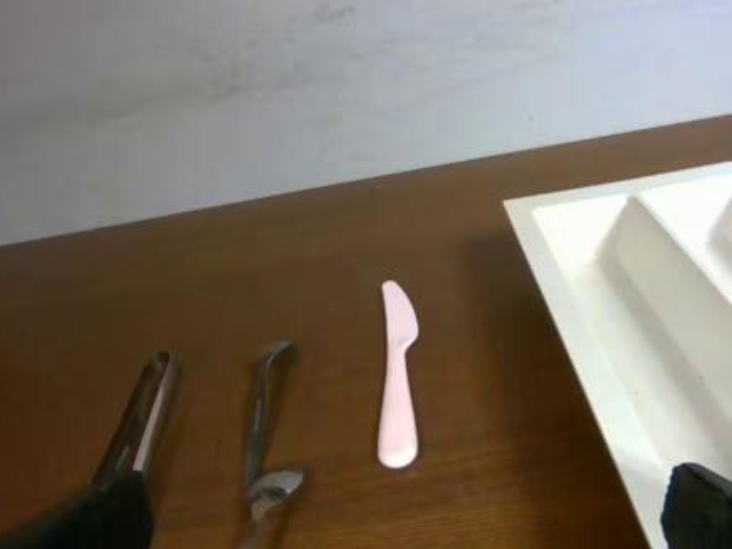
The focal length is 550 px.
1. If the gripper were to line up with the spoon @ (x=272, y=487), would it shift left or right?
left
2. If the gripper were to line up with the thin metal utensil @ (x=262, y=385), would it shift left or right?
left
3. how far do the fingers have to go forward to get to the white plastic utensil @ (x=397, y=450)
~16.3 cm
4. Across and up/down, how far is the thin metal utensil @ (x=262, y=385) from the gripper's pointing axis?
left: 9.9 cm and down: 13.5 cm
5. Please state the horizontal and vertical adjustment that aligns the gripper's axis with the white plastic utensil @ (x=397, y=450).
left: 0.8 cm and down: 13.2 cm
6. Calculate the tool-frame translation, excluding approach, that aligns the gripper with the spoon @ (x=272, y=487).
left: 7.4 cm and down: 14.4 cm
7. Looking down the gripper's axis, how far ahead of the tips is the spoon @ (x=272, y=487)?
~14.7 cm
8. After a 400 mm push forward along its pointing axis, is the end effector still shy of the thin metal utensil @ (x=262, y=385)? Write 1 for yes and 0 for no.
0
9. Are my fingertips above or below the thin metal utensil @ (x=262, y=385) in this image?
below
